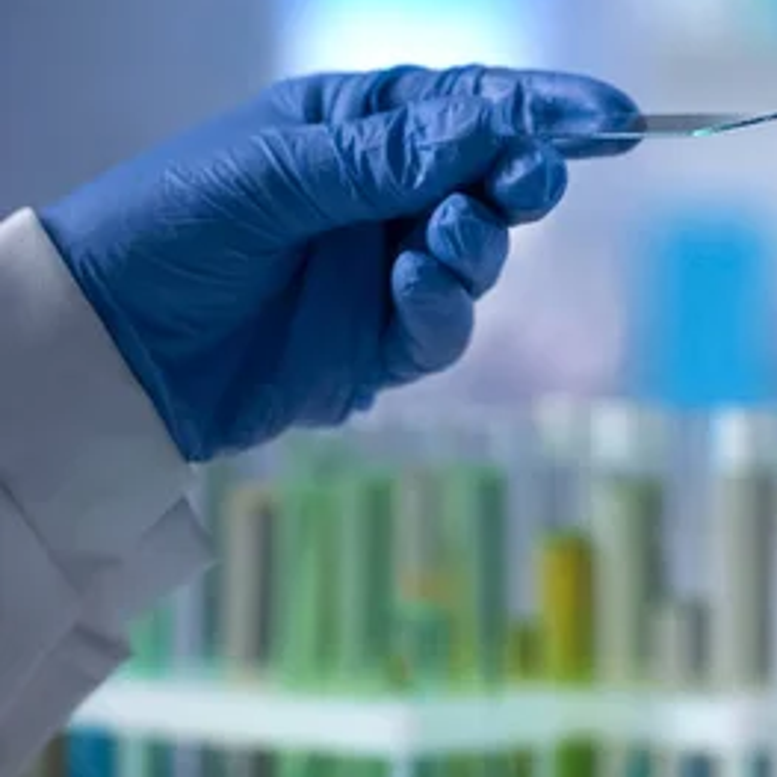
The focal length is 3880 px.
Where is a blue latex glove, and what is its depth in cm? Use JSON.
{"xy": [320, 240], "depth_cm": 98.9}
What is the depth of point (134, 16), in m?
1.318
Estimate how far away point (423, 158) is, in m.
0.915
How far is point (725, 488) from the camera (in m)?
1.170
